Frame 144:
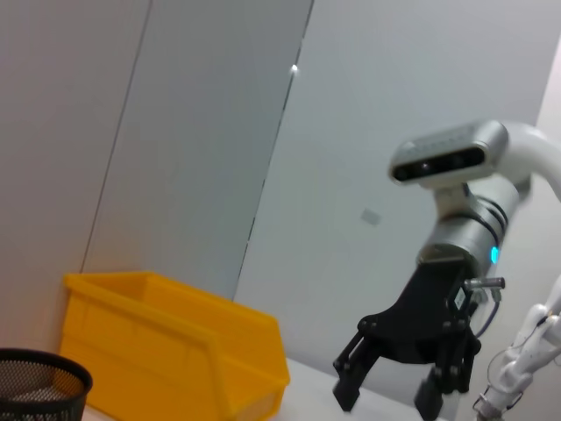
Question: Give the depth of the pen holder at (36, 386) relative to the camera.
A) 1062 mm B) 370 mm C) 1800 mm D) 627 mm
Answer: B)

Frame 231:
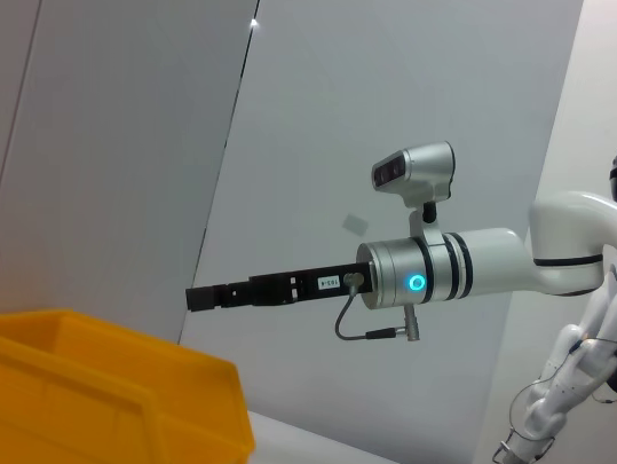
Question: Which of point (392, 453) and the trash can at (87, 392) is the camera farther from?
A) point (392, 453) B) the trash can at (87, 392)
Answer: A)

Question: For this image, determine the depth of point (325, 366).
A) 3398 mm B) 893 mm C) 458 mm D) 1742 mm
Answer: B)

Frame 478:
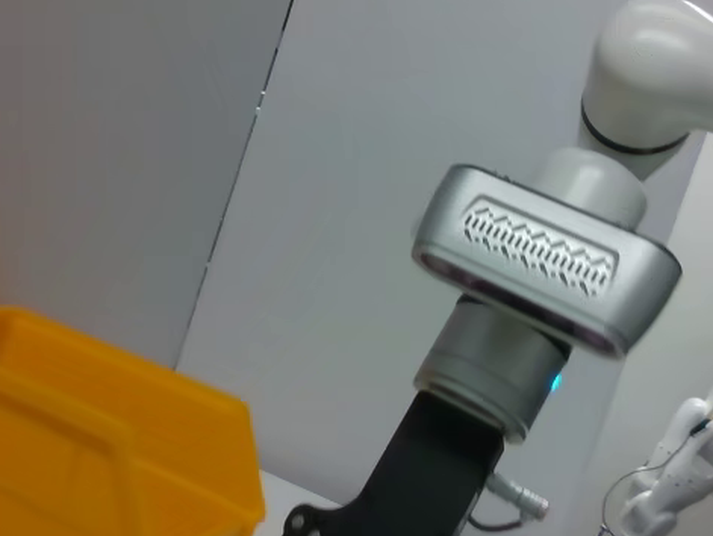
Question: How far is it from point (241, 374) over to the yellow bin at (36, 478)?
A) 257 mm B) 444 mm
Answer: B)

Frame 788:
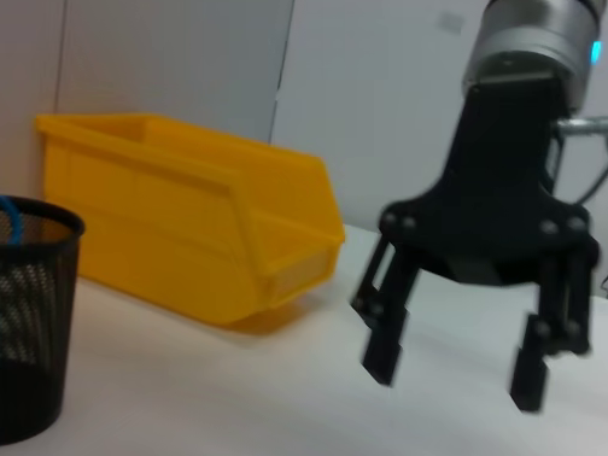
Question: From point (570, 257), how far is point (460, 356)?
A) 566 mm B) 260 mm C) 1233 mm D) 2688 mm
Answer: B)

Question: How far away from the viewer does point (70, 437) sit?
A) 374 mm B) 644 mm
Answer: A)

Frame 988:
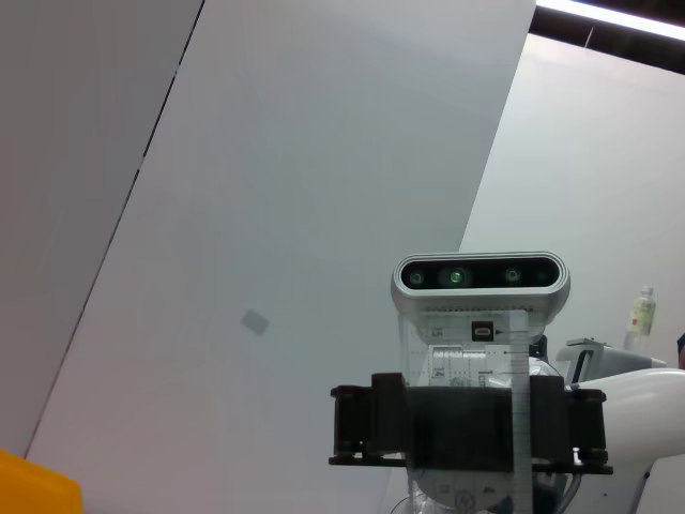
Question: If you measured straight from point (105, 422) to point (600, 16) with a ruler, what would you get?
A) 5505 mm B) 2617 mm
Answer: B)

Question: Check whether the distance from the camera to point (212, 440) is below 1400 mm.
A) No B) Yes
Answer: B)

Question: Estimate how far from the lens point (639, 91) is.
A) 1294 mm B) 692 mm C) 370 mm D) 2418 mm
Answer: D)

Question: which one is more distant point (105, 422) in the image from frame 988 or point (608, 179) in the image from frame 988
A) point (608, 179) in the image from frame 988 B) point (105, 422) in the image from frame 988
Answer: A)

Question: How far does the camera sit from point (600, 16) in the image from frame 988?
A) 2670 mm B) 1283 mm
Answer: A)

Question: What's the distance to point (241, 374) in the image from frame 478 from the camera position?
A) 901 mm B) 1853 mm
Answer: A)

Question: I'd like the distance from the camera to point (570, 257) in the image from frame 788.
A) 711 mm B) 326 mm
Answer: B)

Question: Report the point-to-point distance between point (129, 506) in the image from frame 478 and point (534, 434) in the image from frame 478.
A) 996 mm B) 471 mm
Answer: B)

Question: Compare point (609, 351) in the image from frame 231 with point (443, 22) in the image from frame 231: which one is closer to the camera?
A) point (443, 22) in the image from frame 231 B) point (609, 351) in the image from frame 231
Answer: A)

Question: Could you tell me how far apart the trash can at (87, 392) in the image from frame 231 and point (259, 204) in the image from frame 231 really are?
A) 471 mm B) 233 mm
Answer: A)

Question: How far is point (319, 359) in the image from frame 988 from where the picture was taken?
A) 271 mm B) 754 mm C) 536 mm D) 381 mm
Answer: B)

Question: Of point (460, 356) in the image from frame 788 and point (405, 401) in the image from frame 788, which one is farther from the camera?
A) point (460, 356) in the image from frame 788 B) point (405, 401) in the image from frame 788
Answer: A)

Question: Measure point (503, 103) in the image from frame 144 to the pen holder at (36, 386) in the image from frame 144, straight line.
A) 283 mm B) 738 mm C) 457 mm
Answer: B)

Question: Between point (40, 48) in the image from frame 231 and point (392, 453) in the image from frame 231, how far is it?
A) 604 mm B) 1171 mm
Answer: A)

